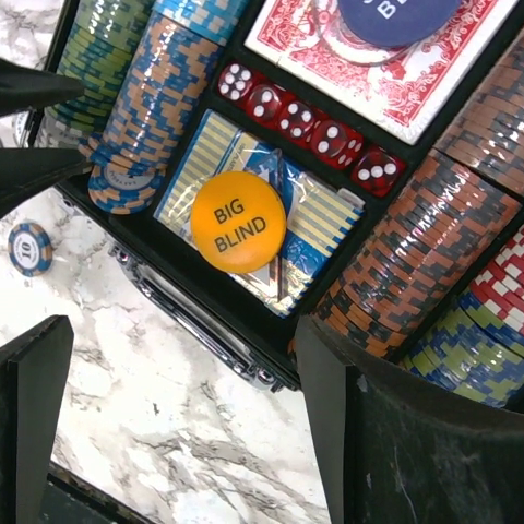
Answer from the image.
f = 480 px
Query: In which lateral direction, left or right, does the black case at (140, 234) sit relative to the gripper?
Result: Left
Query: lateral offset of the blue chip at (31, 245) from the end effector's fingertips. Report lengths in cm.
Result: 12 centimeters left
Query: Which way is the yellow button from the gripper, left or right?
Result: Right
Query: how far do the fingers have to go forward to get to the black case
Report lengths in cm.
Result: 10 centimeters
